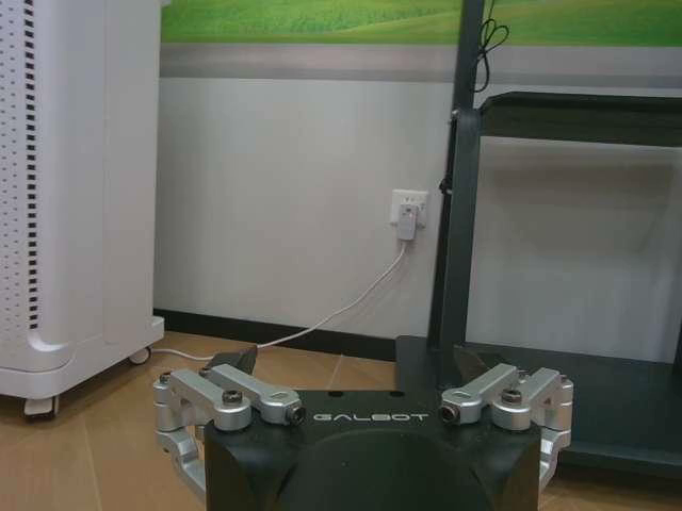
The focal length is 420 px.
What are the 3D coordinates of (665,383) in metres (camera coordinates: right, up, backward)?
(0.658, -0.246, -0.827)

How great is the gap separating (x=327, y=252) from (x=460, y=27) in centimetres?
58.3

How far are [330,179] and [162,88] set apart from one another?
0.514 m

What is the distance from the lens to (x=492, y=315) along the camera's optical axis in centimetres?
102.7

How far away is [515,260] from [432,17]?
1.990ft

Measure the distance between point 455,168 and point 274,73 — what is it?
567 millimetres

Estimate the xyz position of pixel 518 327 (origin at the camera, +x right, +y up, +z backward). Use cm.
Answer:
(44.8, -16.4, -102.0)

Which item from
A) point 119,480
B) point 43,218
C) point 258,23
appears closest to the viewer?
point 119,480

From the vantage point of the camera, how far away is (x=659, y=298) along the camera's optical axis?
960mm

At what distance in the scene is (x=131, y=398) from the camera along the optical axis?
0.784m

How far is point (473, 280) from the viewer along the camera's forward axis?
3.364 feet

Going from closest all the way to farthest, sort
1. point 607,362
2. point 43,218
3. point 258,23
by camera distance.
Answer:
point 43,218 < point 607,362 < point 258,23

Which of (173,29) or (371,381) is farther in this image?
(173,29)

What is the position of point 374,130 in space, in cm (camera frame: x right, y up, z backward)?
(9.5, 31.9, -102.0)

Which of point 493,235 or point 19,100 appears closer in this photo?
point 19,100

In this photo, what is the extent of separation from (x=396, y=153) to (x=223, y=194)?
465 millimetres

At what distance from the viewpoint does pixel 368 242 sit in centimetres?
105.7

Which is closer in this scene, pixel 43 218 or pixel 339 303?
pixel 43 218

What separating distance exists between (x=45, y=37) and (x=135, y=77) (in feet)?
0.621

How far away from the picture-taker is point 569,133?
2.720 feet

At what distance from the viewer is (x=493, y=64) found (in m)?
0.957

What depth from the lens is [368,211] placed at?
3.438 feet

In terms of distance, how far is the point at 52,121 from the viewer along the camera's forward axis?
1.979 ft
